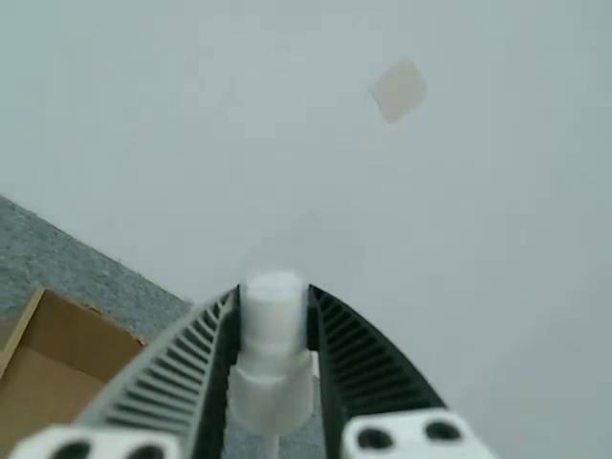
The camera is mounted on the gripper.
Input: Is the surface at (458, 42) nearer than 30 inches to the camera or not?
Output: yep
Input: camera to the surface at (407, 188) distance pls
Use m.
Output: About 0.551 meters.
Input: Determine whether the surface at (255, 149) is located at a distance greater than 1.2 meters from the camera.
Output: nope
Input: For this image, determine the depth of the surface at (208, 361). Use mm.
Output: 92 millimeters from the camera.
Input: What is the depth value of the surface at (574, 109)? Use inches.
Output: Roughly 20.1 inches from the viewpoint.
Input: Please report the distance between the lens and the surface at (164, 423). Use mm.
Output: Looks like 75 millimeters.
